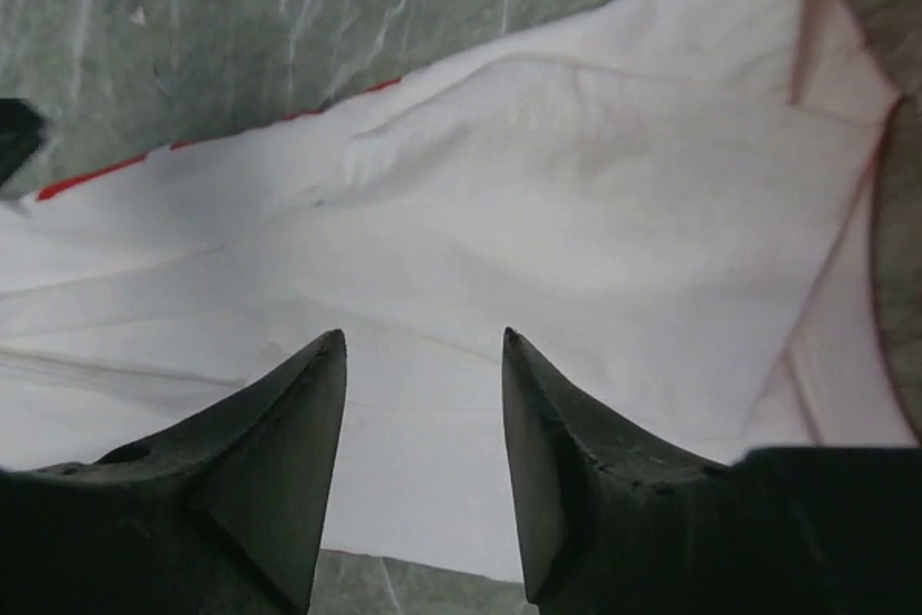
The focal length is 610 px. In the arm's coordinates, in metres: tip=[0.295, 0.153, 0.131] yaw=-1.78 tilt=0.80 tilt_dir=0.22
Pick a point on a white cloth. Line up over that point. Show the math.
White cloth: at (631, 183)
Going straight down, the gripper lands at: (547, 273)
Offset right in the picture ≈ 0.033 m
Offset up in the picture ≈ 0.039 m
Picture right, in the arm's axes = (cos(yaw), sin(yaw)) = (cos(-1.78), sin(-1.78)) = (-0.208, -0.978)
Picture up, in the arm's axes = (-sin(yaw), cos(yaw)) = (0.978, -0.208)
Move = offset right · picture right + offset up · picture up = 0.033 · (-0.208, -0.978) + 0.039 · (0.978, -0.208) = (0.031, -0.040) m
New position = tip + move = (0.295, 0.153) + (0.031, -0.040) = (0.326, 0.113) m
Distance to move = √(0.031² + (-0.040)²) = 0.051 m
Lined up before moving (within 0.02 m)? 0.051 ≥ 0.02, so no
